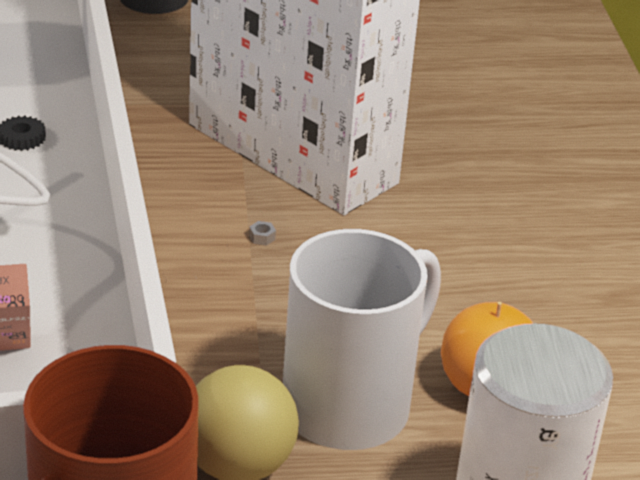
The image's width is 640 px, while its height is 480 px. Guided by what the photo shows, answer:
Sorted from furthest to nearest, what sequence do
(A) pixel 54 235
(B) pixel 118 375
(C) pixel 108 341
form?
(A) pixel 54 235
(C) pixel 108 341
(B) pixel 118 375

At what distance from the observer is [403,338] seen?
92.6 centimetres

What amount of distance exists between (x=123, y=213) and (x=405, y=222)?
21.2 cm

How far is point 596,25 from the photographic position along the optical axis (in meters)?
1.40

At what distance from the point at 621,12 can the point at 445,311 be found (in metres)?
1.08

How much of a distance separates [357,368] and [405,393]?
50 millimetres

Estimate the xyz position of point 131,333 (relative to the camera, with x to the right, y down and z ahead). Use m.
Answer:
(-0.120, 0.059, 1.032)

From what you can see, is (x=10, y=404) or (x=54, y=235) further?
(x=54, y=235)

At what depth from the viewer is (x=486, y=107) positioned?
1284mm

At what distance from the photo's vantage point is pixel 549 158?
1231mm

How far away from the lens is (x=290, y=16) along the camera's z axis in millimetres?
1105

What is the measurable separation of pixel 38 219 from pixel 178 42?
0.889 ft

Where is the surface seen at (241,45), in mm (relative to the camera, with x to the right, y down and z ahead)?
(-56, -138, 1153)

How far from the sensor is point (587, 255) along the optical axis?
1.14 m

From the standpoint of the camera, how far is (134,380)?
2.838 feet

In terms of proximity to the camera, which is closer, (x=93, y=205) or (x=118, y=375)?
(x=118, y=375)

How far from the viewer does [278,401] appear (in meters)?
0.91
